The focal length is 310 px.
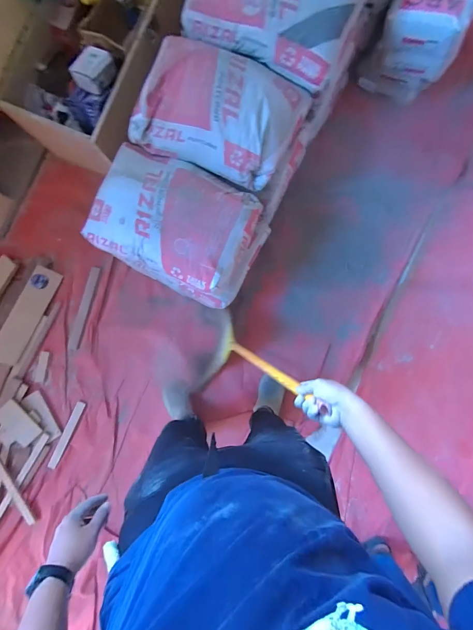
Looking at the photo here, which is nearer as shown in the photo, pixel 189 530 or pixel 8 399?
pixel 189 530

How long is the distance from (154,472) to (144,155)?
3.372 ft

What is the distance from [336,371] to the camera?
1331 mm

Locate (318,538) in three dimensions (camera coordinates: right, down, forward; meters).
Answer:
(0.086, 0.237, 0.323)

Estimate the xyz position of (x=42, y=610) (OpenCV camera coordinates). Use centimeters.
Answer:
(-26.5, 40.3, 41.6)

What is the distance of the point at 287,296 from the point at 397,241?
54.8 centimetres

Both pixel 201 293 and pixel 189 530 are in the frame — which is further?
pixel 201 293

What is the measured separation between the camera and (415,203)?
1360 mm

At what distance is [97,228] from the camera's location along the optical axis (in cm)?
105.2

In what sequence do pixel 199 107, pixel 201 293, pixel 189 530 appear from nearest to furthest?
pixel 189 530, pixel 199 107, pixel 201 293

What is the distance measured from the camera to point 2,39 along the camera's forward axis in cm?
114.7

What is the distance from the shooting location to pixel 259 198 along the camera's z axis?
1.112m

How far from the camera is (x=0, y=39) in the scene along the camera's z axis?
1.142 meters

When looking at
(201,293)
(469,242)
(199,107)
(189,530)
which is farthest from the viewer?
(469,242)

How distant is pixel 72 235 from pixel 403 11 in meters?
1.553

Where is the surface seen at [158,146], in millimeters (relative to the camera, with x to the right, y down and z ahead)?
(-267, -573, 1039)

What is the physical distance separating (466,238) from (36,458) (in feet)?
7.151

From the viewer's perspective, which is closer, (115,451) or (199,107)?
(199,107)

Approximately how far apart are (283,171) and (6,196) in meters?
1.274

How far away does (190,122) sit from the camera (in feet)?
3.229

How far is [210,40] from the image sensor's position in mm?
1015

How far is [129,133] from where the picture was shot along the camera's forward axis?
1.064 metres

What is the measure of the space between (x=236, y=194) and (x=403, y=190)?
0.820 m
